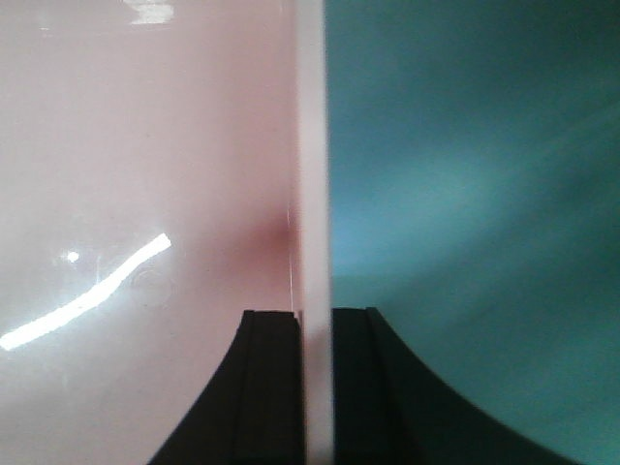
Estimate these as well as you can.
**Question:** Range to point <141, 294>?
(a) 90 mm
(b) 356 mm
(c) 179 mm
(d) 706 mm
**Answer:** c

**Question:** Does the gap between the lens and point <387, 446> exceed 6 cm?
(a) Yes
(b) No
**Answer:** a

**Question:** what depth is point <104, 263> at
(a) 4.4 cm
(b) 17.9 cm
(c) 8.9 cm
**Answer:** b

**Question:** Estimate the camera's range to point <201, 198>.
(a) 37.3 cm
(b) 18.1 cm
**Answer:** b

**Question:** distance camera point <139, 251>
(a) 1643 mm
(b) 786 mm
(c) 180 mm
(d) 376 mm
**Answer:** c

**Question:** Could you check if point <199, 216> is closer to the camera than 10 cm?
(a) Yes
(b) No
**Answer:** b

